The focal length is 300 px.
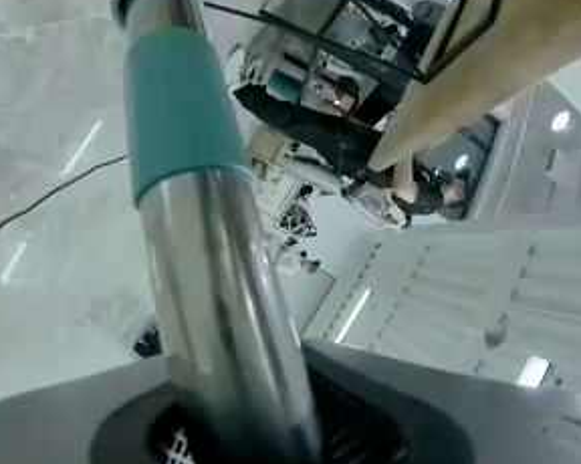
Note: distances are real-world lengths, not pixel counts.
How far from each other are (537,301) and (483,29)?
2.893 metres

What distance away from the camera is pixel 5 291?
30.61 inches

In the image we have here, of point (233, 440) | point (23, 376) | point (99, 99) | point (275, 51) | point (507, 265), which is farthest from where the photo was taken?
point (507, 265)

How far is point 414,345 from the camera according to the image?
356.3cm

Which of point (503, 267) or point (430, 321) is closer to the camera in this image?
point (503, 267)

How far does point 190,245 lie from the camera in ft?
0.240

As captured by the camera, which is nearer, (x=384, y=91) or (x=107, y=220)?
(x=107, y=220)

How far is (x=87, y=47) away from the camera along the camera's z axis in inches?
22.63

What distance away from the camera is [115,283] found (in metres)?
1.796

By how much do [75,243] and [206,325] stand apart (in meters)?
1.334

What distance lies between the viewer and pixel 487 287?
298.7 cm

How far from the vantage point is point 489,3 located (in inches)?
13.98

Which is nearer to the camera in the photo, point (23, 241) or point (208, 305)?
point (208, 305)

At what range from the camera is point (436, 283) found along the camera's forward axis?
3.819 meters

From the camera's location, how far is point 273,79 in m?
2.433

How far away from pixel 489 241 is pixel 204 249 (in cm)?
397.4

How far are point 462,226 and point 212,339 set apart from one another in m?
4.243

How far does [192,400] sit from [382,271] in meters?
5.507

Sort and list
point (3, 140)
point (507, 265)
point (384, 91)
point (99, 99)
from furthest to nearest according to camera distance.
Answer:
point (507, 265) → point (384, 91) → point (99, 99) → point (3, 140)

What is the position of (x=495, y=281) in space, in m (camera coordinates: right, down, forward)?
(2.151, 0.556, 2.920)

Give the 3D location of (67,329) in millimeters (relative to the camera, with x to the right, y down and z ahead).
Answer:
(-1229, 581, 1435)

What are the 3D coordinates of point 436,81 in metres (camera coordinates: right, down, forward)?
(0.273, -0.268, 0.490)

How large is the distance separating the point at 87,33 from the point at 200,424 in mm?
843
